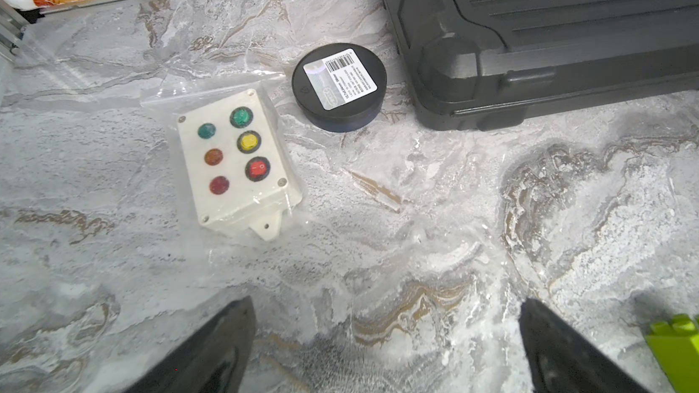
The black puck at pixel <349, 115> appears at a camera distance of 0.231 metres.
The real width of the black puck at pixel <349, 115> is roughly 0.080 metres.
